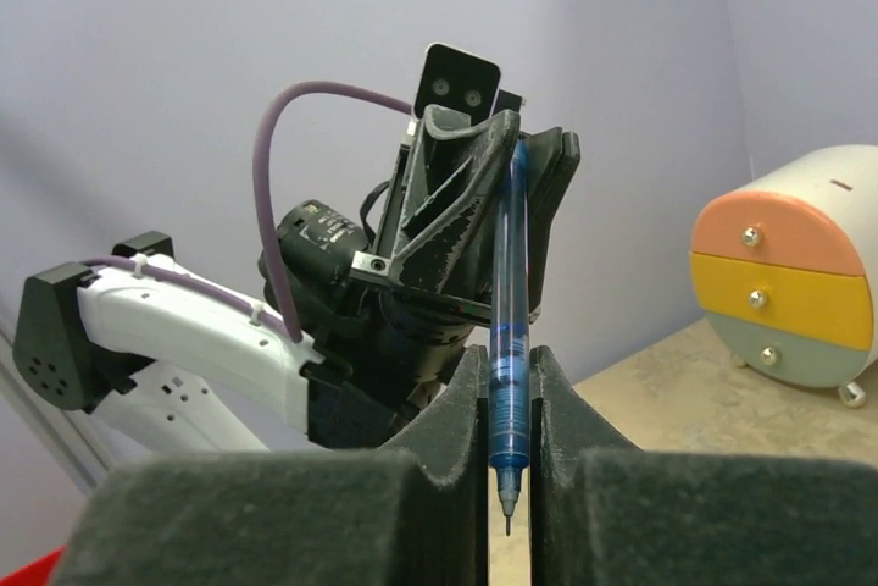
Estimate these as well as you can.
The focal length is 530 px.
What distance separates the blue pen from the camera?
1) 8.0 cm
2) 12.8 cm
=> 2) 12.8 cm
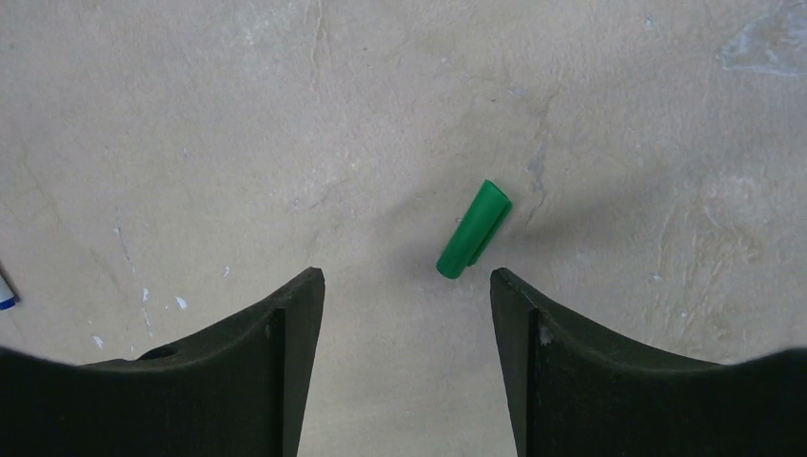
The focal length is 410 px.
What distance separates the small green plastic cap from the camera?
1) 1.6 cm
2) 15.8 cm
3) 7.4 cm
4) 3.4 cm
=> 2) 15.8 cm
